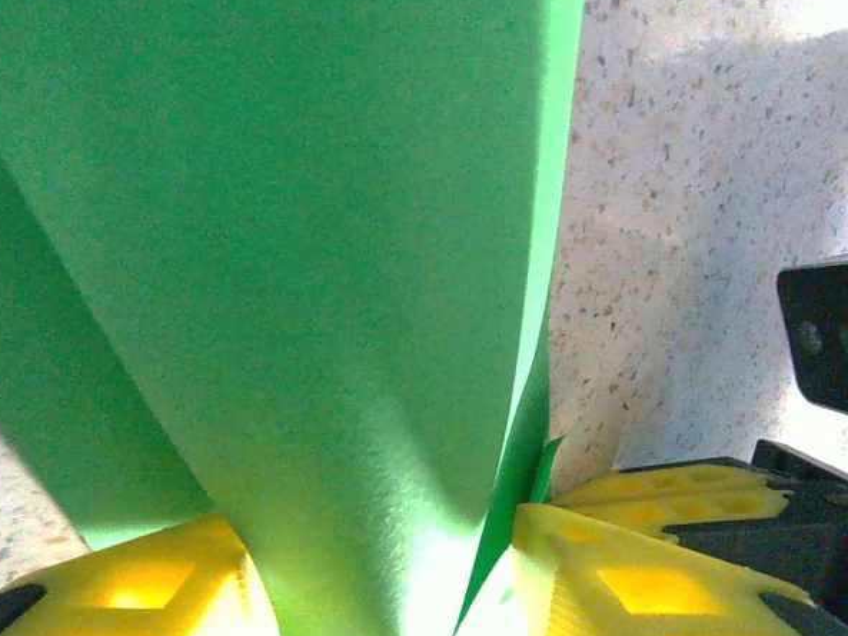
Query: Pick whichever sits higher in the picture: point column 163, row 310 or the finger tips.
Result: point column 163, row 310
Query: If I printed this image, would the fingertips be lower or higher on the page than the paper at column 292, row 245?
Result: lower
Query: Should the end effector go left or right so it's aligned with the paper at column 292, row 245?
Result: left
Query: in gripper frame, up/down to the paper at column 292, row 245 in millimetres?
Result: up 46 millimeters
